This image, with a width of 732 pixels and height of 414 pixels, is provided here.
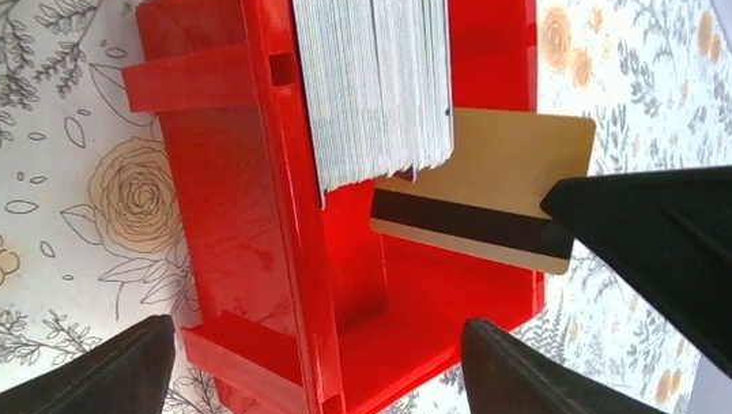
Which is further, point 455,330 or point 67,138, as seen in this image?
point 455,330

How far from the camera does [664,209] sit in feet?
0.592

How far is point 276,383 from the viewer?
0.541ft

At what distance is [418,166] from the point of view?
17.5cm

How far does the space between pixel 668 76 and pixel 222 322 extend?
48.2 centimetres

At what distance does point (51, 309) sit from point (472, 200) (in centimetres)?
14.6

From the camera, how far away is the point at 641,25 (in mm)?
479

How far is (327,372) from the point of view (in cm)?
15.3

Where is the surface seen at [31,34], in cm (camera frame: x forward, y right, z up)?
(16.5, -9.6, 5.0)

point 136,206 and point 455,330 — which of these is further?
point 455,330

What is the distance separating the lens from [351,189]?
26.3 cm

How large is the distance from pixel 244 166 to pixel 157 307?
7.1 cm

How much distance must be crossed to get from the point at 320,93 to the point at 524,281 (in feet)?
0.427

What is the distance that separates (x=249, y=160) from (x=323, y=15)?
0.042 m

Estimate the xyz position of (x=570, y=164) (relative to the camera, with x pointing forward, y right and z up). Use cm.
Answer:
(19.9, 6.7, 1.4)

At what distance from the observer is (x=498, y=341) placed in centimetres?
12.3

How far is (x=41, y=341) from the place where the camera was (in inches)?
6.78

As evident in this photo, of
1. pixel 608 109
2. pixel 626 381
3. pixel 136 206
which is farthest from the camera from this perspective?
pixel 626 381

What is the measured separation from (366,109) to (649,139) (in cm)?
43.5

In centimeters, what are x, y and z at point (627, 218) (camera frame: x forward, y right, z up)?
(18.6, 8.0, -0.4)

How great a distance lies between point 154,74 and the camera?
16.7cm

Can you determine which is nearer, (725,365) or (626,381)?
(725,365)

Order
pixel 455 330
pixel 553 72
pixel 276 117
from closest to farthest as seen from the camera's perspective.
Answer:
pixel 276 117 < pixel 455 330 < pixel 553 72
